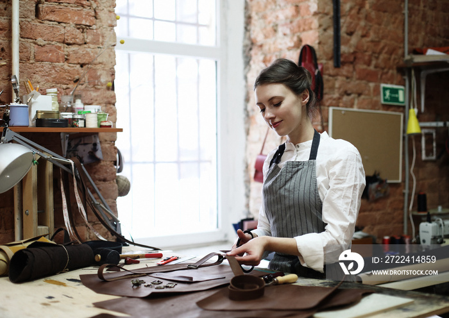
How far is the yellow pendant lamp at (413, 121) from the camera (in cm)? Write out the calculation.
Opposite edges: (411, 108), (413, 134)
True size across the view: about 19.3 cm
Size in pixels = sqrt((413 - 411)^2 + (134 - 108)^2) = 26 px
Focal length: about 470 px
Depth = focal length * true size / size in pixels = 470 * 19.3 / 26 = 348.9 cm
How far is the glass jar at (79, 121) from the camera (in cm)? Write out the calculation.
Opposite edges: (72, 120), (85, 120)
True size across the view: about 6.0 cm
Size in pixels = 85 - 72 = 13 px
Depth = focal length * true size / size in pixels = 470 * 6.0 / 13 = 216.9 cm
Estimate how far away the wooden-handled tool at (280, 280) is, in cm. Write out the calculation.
Opposite edges: (267, 283), (297, 280)
True size across the view: about 9.0 cm
Size in pixels = sqrt((297 - 267)^2 + (283 - 280)^2) = 30 px
Depth = focal length * true size / size in pixels = 470 * 9.0 / 30 = 141.0 cm
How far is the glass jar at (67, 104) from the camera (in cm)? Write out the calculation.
Opposite edges: (66, 95), (66, 112)
True size across the view: about 8.3 cm
Size in pixels = 112 - 95 = 17 px
Depth = focal length * true size / size in pixels = 470 * 8.3 / 17 = 229.5 cm
